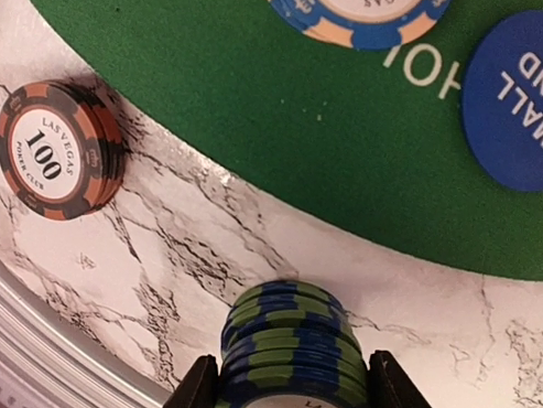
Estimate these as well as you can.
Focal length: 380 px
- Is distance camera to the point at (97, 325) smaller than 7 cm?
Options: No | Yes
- No
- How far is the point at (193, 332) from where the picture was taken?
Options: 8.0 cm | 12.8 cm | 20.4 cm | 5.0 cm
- 12.8 cm
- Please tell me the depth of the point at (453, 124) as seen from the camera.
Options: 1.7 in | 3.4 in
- 3.4 in
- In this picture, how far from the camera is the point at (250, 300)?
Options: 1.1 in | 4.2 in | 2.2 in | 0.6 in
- 4.2 in
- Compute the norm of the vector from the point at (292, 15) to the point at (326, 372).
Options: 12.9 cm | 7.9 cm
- 7.9 cm
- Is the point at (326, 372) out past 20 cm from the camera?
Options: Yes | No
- No
